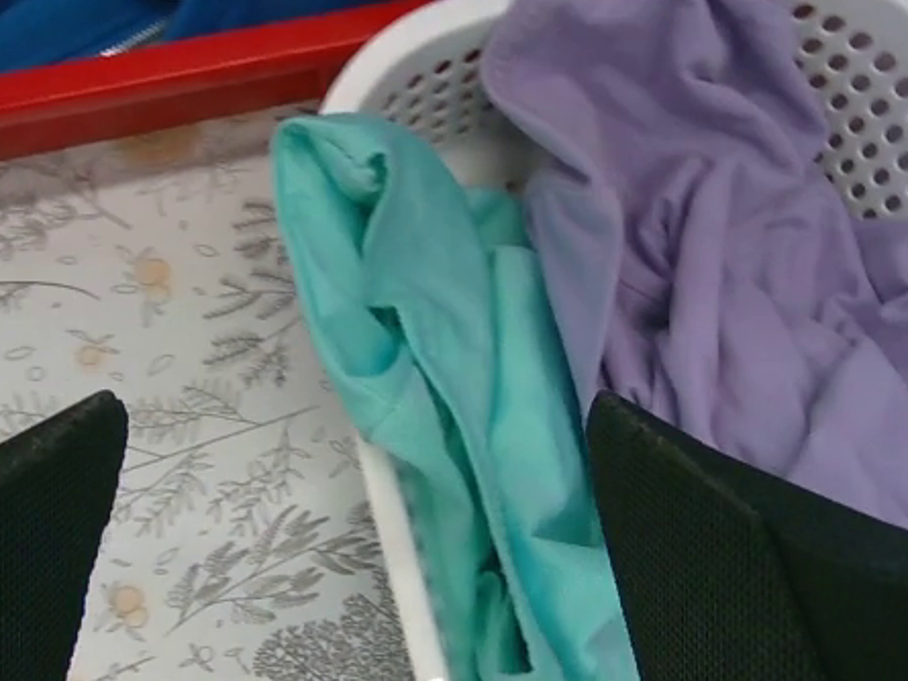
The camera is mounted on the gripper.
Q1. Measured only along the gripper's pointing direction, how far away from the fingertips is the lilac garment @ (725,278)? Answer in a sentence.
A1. Along where the gripper points, the separation between its tips and the lilac garment @ (725,278) is 0.106 m.

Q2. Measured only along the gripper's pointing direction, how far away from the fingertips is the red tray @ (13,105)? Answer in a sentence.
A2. Along where the gripper points, the separation between its tips and the red tray @ (13,105) is 0.137 m.

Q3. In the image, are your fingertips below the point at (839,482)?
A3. No.

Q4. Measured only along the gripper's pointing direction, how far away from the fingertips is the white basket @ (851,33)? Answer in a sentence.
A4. Along where the gripper points, the separation between its tips and the white basket @ (851,33) is 0.180 m.

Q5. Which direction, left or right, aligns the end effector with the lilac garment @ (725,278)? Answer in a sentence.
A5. With the gripper as reference, the lilac garment @ (725,278) sits to the right.

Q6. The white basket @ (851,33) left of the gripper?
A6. No

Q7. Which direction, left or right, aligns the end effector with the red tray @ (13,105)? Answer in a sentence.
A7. In this image, the red tray @ (13,105) sits on the gripper's left.

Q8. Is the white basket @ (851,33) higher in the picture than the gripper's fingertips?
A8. Yes.

